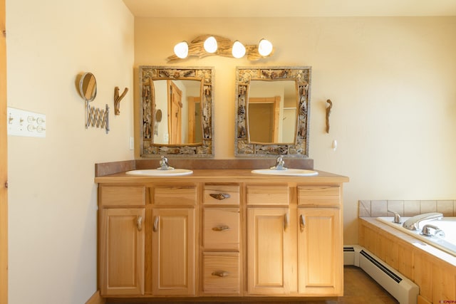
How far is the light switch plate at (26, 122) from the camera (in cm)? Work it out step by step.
Edge pixels: (7, 122), (46, 122)
Actual span ≈ 15.9 cm
Apparent span = 46 - 7 = 39 px
Focal length ≈ 250 px
Depth = focal length * actual span / apparent span = 250 * 15.9 / 39 = 101.9 cm
